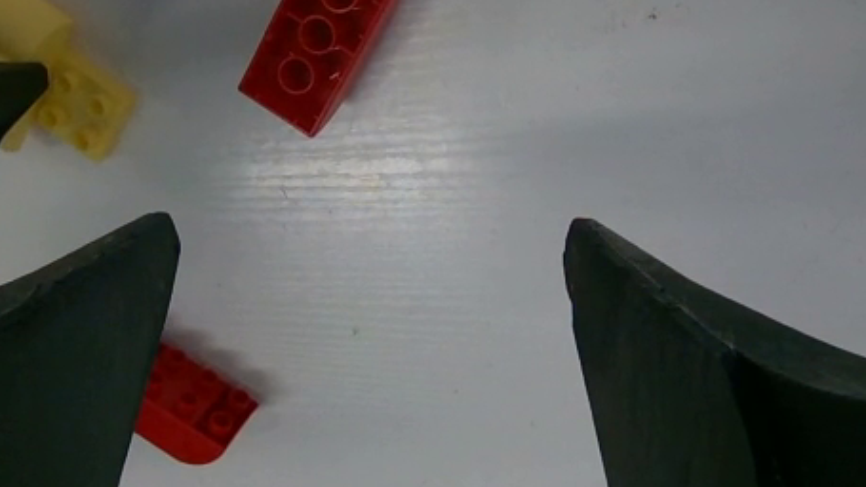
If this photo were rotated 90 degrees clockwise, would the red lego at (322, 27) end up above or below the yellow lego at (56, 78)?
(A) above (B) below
(B) below
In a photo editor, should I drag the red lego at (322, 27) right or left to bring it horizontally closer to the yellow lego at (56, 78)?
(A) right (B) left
(B) left
